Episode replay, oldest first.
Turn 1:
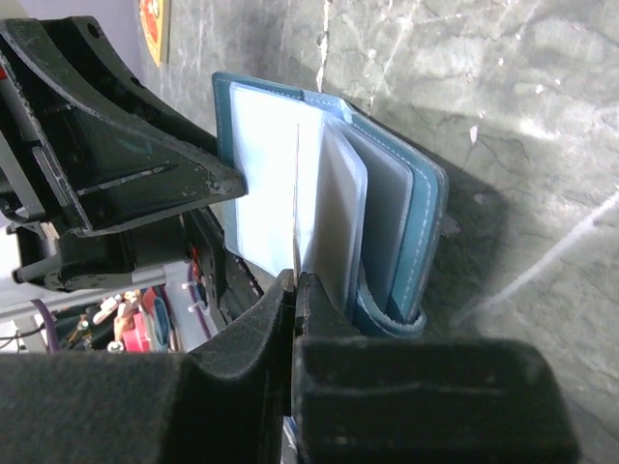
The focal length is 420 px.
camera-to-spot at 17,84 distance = 7 inches
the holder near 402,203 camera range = 5 inches
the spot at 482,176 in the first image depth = 4 inches
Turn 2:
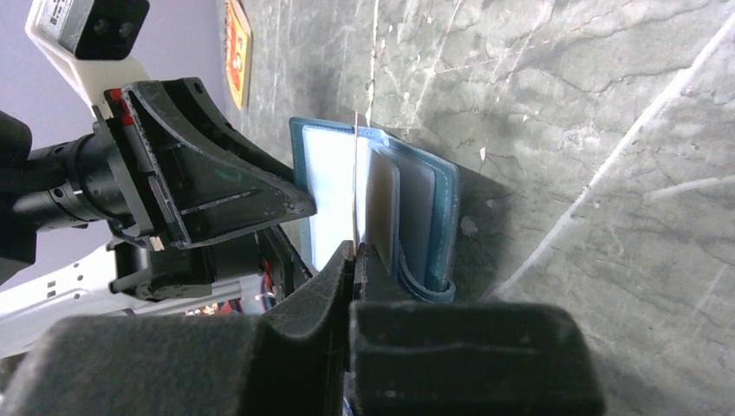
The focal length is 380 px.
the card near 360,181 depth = 7 inches
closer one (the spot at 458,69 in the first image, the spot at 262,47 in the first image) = the spot at 458,69 in the first image
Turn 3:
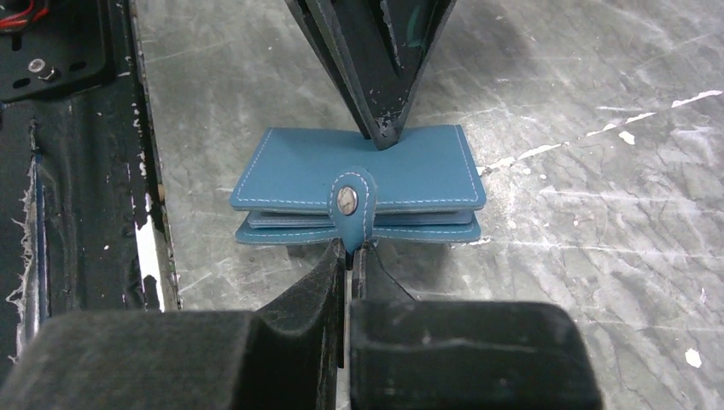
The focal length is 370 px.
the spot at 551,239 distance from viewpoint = 7 inches
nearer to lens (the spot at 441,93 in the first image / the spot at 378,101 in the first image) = the spot at 441,93 in the first image
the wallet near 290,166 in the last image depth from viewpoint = 7 inches
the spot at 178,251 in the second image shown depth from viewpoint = 15 inches
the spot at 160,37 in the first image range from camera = 16 inches
